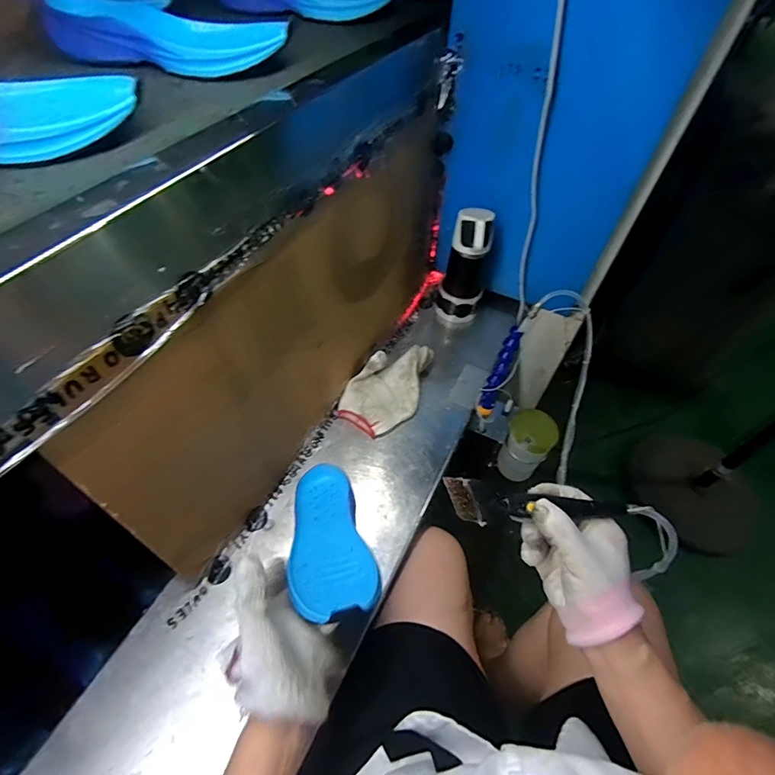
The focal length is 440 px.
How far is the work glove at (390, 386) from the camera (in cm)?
69.5
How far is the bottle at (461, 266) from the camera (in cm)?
75.8
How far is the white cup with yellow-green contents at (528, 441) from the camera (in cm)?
76.8
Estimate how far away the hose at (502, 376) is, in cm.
66.1
